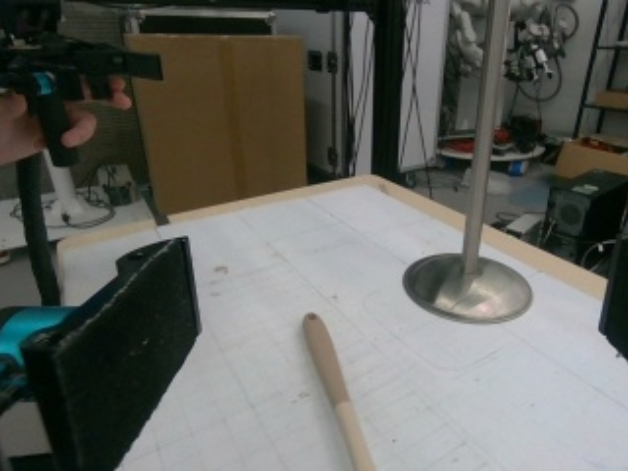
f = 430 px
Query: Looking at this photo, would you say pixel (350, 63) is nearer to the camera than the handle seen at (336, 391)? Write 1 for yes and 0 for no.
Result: 0
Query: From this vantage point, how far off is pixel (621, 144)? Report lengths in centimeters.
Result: 251.7cm
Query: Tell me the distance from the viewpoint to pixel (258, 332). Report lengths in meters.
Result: 0.432m
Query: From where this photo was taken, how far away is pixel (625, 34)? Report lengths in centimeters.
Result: 268.1cm
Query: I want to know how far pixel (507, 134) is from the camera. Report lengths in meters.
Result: 3.040m
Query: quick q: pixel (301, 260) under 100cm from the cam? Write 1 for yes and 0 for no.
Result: 1
